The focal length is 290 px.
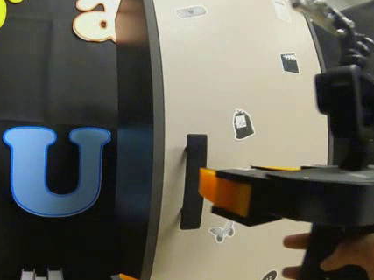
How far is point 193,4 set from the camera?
459 millimetres

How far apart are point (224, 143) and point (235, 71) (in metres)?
0.137

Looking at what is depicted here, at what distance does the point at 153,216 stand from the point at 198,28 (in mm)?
353

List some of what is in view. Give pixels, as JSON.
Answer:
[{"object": "dark vertical handle", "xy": [195, 180]}]

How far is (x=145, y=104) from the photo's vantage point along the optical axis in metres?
0.462

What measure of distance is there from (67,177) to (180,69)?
555 mm

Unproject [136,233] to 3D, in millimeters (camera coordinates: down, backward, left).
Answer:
(188, -470, 79)

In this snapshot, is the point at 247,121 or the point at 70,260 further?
the point at 70,260

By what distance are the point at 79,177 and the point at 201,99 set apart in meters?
0.538

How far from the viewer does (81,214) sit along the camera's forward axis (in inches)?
31.40

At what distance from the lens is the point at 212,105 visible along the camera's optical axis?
0.450m

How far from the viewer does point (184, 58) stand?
441 millimetres

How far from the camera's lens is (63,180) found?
2.547ft

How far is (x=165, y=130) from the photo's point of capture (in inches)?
16.68

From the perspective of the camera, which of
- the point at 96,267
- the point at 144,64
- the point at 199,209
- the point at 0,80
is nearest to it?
the point at 199,209

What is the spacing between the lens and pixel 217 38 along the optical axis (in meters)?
0.466

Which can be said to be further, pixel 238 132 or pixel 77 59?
pixel 77 59

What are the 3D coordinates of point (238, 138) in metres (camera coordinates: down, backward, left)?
(-0.003, -0.465, -0.088)
